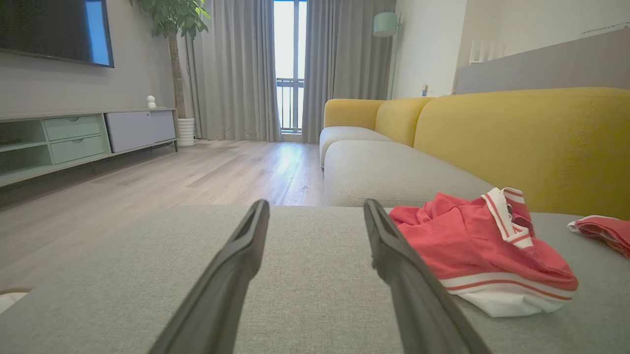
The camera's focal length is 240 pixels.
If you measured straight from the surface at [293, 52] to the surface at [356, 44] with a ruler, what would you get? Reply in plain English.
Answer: I'd say 0.9m.
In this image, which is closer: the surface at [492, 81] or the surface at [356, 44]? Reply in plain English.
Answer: Closer: the surface at [492, 81]
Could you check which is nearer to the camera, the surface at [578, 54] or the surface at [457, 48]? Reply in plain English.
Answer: Pretty sure it's the surface at [578, 54].
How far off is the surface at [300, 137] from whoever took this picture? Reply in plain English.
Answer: About 3.9m from the camera.
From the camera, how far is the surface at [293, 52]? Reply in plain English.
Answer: Its depth is about 3.6m.
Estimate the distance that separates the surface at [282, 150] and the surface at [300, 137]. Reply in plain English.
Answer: Around 0.8m, point to point.
